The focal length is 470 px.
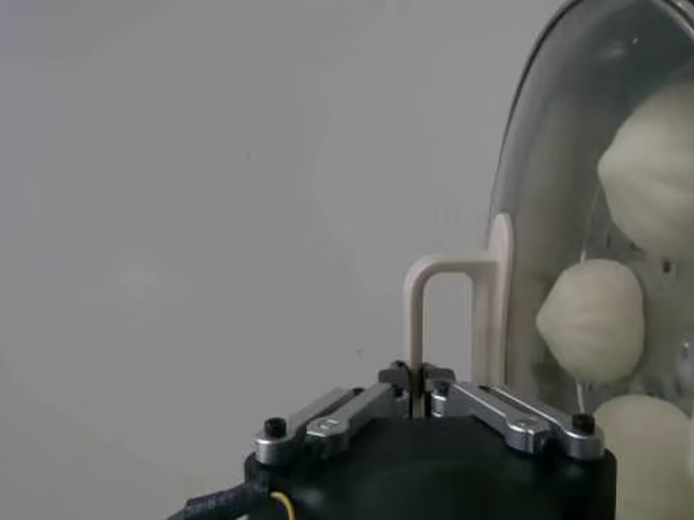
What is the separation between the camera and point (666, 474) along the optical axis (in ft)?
0.617

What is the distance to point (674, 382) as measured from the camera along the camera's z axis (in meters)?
0.222

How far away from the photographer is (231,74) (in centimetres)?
53.9

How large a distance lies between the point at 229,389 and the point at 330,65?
1.294 feet

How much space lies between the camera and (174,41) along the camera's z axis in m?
0.541

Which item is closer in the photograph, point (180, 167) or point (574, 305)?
point (574, 305)

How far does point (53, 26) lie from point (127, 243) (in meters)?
0.254

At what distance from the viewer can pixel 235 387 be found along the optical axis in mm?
565

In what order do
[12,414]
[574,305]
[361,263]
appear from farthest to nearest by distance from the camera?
[12,414]
[361,263]
[574,305]

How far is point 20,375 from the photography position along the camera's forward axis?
58.4cm

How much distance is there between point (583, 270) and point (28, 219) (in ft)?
1.940

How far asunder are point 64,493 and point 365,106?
59.1cm

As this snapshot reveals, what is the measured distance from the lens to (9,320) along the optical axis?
579 millimetres

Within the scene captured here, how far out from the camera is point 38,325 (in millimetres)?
577

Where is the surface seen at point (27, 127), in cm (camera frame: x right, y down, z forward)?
(-36.0, -15.0, 55.9)

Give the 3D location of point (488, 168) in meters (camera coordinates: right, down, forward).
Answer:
(0.165, -0.106, 0.527)

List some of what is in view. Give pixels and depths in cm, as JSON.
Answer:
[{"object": "handle", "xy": [450, 284], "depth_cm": 53.9}]
